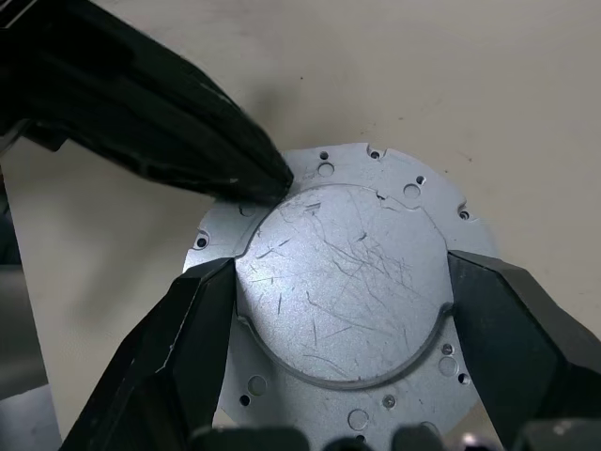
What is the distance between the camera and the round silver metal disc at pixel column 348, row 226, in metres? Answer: 0.101 m
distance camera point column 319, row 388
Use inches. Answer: 3.6 in
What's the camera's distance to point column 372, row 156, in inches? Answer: 4.4 in
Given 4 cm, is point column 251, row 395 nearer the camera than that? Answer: No
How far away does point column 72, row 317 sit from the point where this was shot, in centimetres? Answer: 13.7 cm
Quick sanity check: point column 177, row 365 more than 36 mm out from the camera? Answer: Yes
